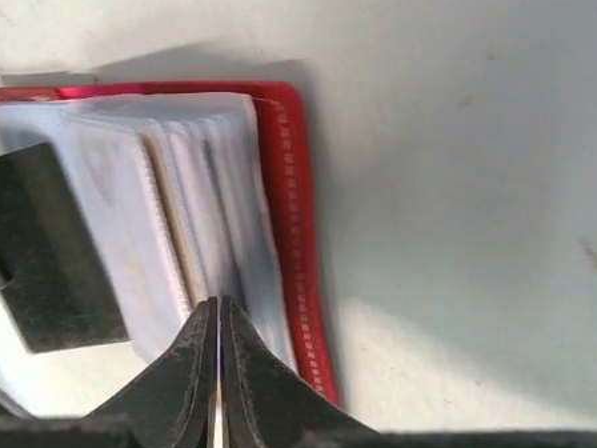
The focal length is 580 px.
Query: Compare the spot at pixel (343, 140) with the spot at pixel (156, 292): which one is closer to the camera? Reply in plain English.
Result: The nearer one is the spot at pixel (343, 140).
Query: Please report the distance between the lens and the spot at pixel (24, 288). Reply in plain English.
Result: I'd estimate 22 cm.
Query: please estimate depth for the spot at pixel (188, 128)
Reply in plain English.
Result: 12 cm from the camera.
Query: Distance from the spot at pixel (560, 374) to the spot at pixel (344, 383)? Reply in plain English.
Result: I get 6 cm.
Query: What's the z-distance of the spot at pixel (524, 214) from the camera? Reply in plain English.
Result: That's 11 cm.
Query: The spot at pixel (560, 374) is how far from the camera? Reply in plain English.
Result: It's roughly 11 cm from the lens.
